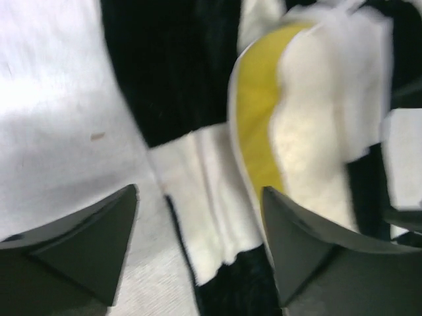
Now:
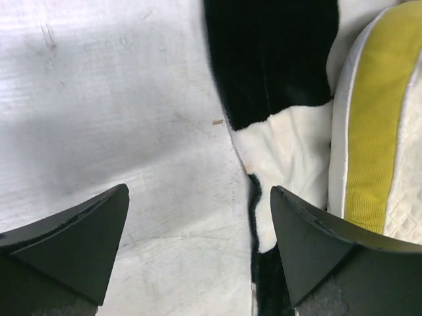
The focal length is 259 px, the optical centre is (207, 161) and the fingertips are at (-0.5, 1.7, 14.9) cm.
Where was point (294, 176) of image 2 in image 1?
[214, 196]
